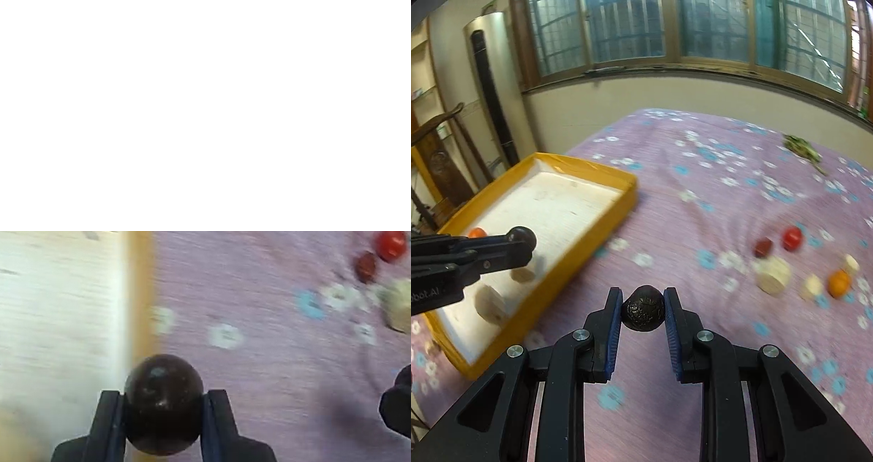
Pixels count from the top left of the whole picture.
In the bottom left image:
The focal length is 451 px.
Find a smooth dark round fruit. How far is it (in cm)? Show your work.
Location: (165, 404)
Opposite edges: (123, 405), (203, 405)
Apparent span = 203 - 123 = 80 px
Actual span ≈ 2.1 cm
Depth = focal length × actual span / apparent span = 451 × 2.1 / 80 = 11.8 cm
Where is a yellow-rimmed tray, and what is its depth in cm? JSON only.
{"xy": [141, 251], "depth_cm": 22.9}
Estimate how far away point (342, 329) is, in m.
0.278
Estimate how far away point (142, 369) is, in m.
0.117
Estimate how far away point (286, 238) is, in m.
0.319
